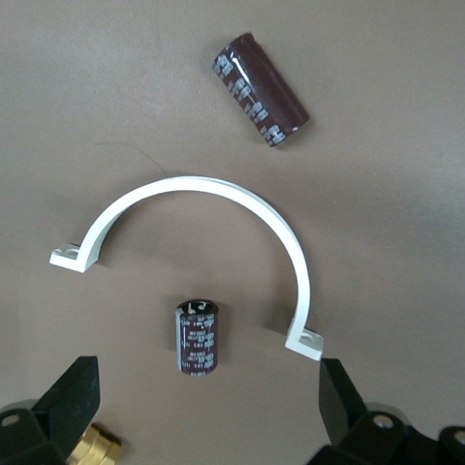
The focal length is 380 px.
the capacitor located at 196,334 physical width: 28 mm
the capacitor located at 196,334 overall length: 53 mm
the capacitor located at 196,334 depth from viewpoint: 257 mm
